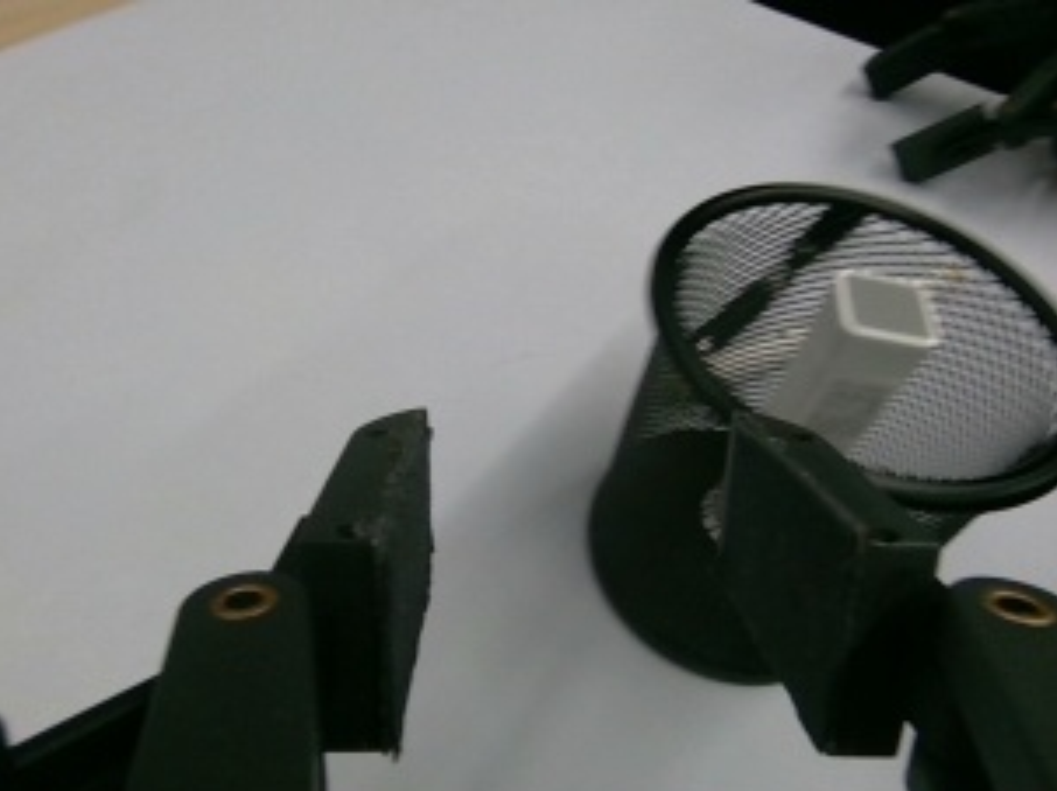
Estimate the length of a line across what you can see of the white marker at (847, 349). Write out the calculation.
Actual size ~ 2.2 cm
Edge pixels: (810, 327), (903, 383)
Size in pixels = sqrt((903 - 810)**2 + (383 - 327)**2) = 109 px
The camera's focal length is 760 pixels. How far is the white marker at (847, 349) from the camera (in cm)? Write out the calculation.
Distance from the camera = focal length * actual size / size in pixels = 760 * 2.2 / 109 = 15.3 cm
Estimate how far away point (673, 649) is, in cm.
20.5
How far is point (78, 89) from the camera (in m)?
0.349
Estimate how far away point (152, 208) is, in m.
0.303
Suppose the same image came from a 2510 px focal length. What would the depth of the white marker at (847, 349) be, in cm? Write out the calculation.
Distance from the camera = focal length * actual size / size in pixels = 2510 * 2.2 / 109 = 50.7 cm
